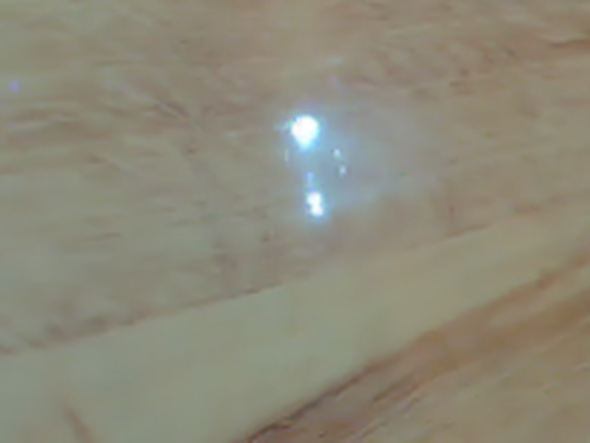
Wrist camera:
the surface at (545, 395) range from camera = 0.445 meters
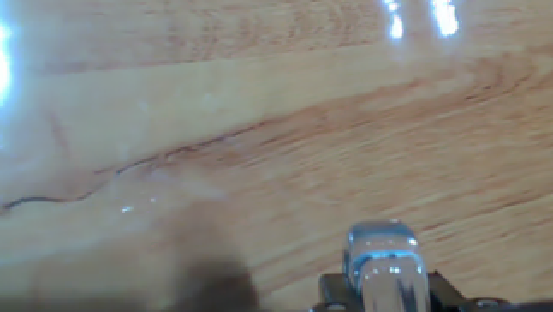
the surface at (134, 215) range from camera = 0.349 meters
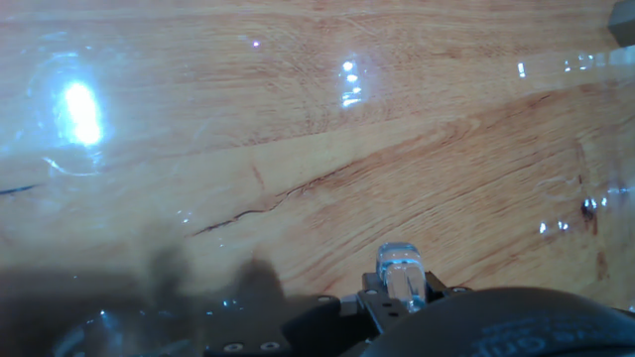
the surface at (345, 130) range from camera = 0.415 meters
